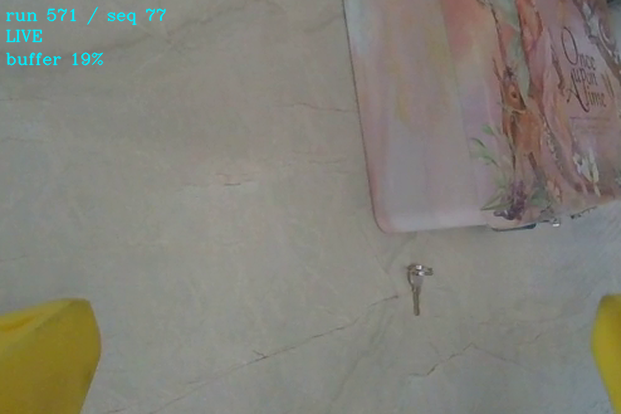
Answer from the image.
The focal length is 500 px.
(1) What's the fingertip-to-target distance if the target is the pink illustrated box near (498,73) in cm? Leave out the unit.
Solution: 19.1
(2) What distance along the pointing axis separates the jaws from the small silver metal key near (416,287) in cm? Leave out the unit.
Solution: 16.7
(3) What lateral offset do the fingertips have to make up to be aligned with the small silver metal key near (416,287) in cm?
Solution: 4.8 right
